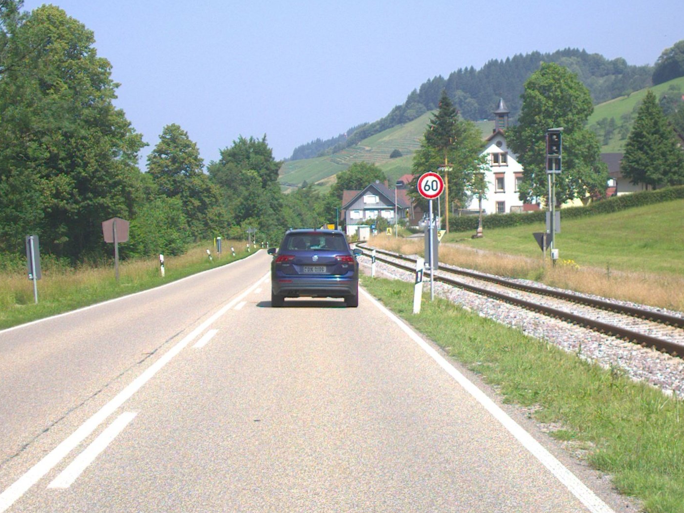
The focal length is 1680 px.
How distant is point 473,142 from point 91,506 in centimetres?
2888

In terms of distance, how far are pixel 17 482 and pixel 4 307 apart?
19965mm

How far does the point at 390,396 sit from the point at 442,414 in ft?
5.16

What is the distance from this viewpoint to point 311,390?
16.9 metres

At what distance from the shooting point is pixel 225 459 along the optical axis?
11.7 meters

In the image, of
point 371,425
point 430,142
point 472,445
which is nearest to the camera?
point 472,445

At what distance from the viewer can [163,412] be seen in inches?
580

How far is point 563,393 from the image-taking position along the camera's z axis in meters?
16.6

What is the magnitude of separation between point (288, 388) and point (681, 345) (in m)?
11.6

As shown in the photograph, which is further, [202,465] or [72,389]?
[72,389]

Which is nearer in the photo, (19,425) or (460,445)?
(460,445)

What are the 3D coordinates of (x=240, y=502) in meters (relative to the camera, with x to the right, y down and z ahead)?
(-0.59, 1.42, 9.81)

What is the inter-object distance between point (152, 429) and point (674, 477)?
181 inches

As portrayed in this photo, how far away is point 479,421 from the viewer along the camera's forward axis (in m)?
14.1

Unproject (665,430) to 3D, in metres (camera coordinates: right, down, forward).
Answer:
(2.51, 1.34, 13.07)

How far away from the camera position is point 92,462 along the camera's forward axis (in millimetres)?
11467

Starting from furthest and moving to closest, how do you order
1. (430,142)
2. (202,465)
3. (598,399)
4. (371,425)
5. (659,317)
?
(430,142), (659,317), (598,399), (371,425), (202,465)

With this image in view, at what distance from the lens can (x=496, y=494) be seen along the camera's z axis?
1027 centimetres

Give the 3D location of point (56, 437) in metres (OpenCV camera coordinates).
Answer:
(-2.18, 1.38, 12.86)

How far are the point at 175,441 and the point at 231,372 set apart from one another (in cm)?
678

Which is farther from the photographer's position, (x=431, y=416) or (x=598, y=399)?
(x=598, y=399)

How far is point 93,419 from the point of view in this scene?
1418 centimetres

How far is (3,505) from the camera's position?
382 inches
